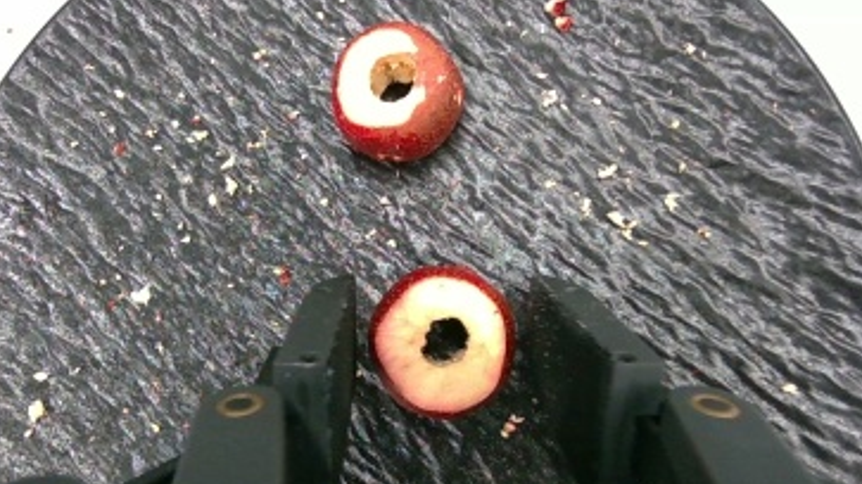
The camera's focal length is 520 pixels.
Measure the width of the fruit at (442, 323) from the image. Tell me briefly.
I'd estimate 28 mm.

